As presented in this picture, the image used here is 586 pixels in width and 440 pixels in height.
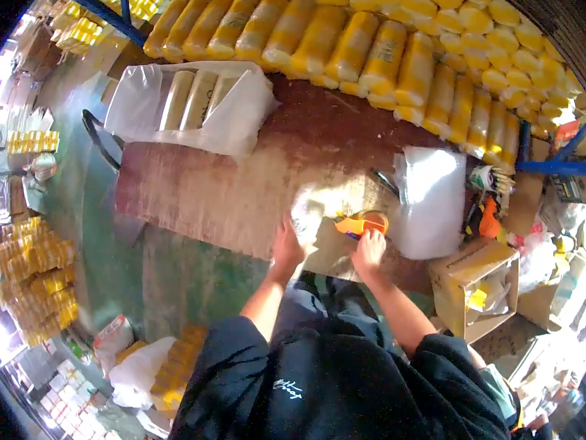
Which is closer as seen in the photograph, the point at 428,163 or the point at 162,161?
the point at 428,163

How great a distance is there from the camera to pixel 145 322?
1.720m

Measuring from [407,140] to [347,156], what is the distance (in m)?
0.208

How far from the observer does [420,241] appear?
636mm

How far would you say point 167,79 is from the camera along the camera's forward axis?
0.564 metres

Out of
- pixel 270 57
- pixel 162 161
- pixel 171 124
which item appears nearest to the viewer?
pixel 270 57

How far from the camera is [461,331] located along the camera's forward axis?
498 millimetres

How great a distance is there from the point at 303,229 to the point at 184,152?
18.91 inches

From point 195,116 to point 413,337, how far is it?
795 mm

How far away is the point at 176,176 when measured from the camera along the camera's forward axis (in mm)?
712

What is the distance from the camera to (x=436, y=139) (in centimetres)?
60.6

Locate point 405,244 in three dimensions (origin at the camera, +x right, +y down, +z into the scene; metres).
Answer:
(0.344, 0.077, 0.646)

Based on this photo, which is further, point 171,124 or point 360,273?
point 171,124

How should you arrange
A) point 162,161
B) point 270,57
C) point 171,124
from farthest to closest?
point 162,161, point 171,124, point 270,57

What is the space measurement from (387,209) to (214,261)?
127.3cm

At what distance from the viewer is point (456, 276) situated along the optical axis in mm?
529

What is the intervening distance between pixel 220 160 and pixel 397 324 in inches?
26.03

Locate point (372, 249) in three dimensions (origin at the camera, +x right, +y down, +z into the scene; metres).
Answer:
(0.209, 0.078, 0.580)

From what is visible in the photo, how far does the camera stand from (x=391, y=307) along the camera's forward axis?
45.5 centimetres

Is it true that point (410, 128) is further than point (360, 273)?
Yes

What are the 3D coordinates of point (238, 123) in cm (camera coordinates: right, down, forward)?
(-14.6, -25.1, 55.5)

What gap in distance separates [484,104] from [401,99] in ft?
1.179

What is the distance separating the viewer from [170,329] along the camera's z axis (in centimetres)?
167.3
